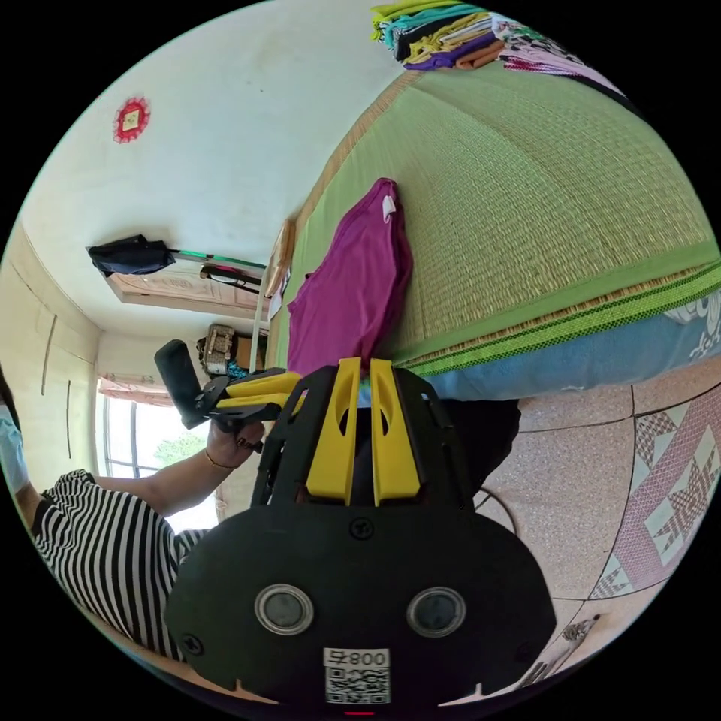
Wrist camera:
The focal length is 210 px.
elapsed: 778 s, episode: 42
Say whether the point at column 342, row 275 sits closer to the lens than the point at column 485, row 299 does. No
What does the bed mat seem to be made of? Woven straw or reed
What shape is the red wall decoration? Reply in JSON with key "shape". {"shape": "round"}
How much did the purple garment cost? I can't tell the purple garment's price from a photo.
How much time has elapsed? 778 s
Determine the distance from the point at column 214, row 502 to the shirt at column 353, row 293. 427.1 cm
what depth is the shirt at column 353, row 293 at 37.9 cm
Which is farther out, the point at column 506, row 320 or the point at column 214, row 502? The point at column 214, row 502
